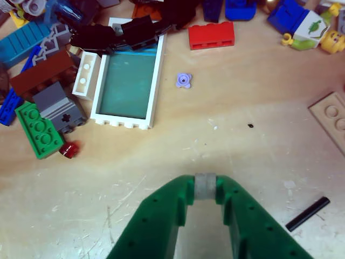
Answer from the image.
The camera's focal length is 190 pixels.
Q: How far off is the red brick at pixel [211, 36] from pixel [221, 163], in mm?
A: 97
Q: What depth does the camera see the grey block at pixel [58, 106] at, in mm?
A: 138
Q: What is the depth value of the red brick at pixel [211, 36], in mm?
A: 144
